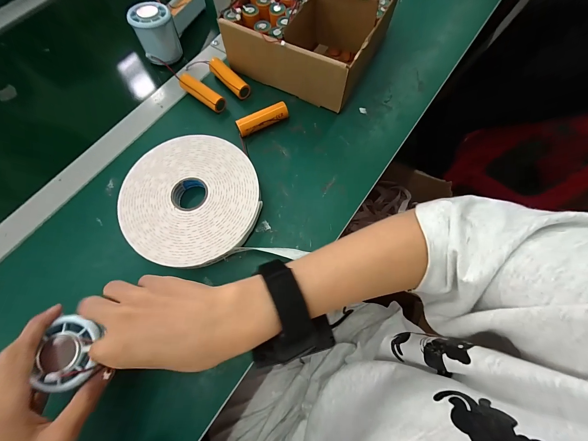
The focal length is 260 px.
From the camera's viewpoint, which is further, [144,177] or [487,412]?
[144,177]

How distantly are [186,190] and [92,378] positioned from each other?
20.3 cm

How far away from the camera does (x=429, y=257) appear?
18.6 centimetres

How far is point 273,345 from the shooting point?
0.648 ft

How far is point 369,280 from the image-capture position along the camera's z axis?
19.2 cm

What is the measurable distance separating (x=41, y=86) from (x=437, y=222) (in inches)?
33.46

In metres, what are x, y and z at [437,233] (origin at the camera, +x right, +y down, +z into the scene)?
(0.108, 0.009, 0.191)

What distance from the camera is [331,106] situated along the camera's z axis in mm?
362

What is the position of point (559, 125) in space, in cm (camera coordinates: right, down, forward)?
(75.8, -27.1, 73.0)

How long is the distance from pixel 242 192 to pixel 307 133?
131mm

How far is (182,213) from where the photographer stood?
0.964ft

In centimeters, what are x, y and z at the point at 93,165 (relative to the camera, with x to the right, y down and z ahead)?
(-27.6, -7.6, 35.2)

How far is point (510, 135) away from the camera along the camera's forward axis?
82.3cm

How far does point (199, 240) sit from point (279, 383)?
0.26 m

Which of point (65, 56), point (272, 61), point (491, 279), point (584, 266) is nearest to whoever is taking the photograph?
point (584, 266)

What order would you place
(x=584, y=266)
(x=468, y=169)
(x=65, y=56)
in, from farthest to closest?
(x=468, y=169)
(x=65, y=56)
(x=584, y=266)

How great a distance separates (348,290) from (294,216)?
142 millimetres

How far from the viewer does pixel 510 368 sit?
0.15 meters

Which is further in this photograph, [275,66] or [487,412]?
[275,66]

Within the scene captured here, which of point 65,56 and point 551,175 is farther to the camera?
point 551,175

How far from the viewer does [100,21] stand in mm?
567

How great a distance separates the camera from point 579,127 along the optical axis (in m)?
0.70

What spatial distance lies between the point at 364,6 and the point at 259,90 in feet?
0.55
